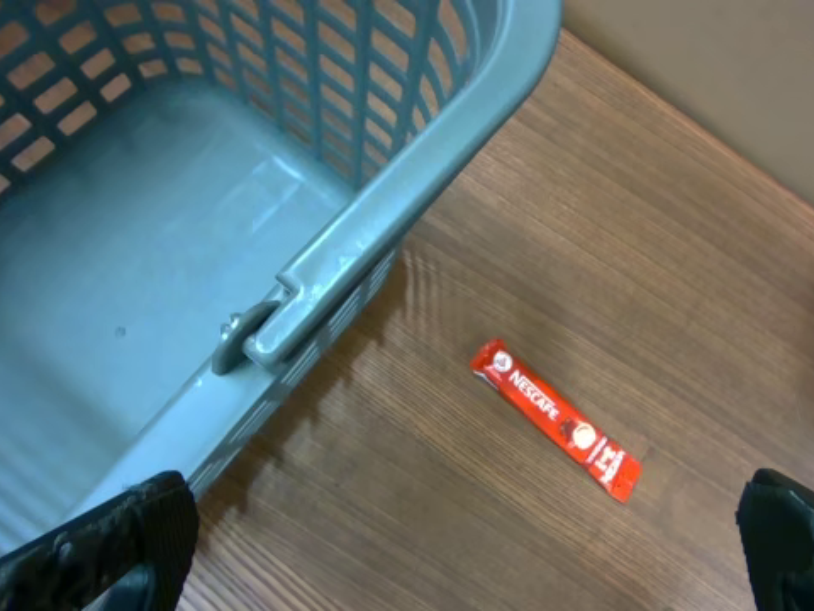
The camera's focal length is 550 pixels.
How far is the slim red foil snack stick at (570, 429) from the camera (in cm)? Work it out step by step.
Physical size ≈ 15.7 cm
Edge pixels: (480, 350), (634, 486)
Size in pixels = √((634 − 480)² + (486 − 350)²) = 205 px
Depth = focal length × physical size ÷ size in pixels = 550 × 15.7 ÷ 205 = 42.1 cm
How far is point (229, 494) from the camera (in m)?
0.382
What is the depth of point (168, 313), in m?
0.387
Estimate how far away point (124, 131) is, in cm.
40.8
